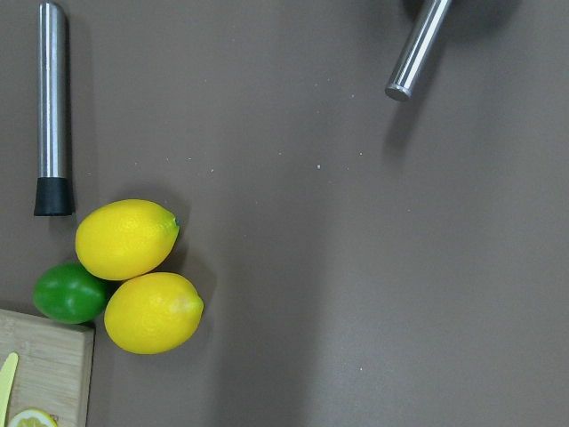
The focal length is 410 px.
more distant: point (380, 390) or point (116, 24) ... Point (116, 24).
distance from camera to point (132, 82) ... 39 centimeters.
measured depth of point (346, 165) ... 35 centimeters.
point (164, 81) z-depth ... 39 centimeters.
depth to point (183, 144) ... 38 centimeters.
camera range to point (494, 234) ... 33 centimeters.
